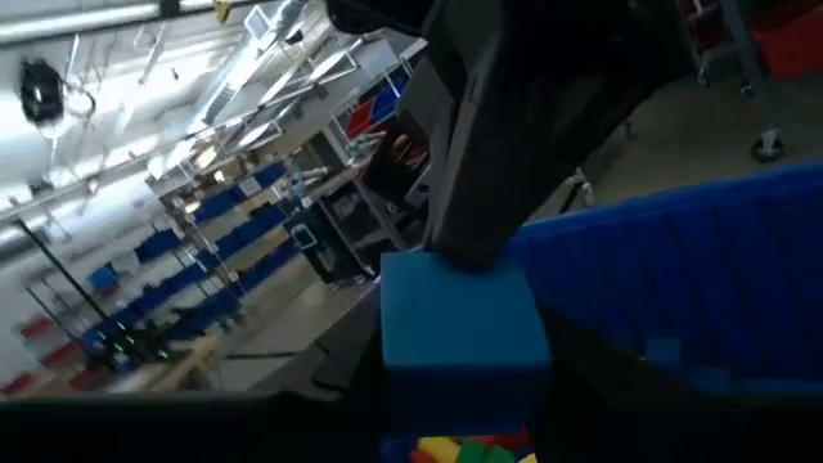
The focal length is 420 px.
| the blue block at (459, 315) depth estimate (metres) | 0.082 |
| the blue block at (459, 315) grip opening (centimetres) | 3.1 |
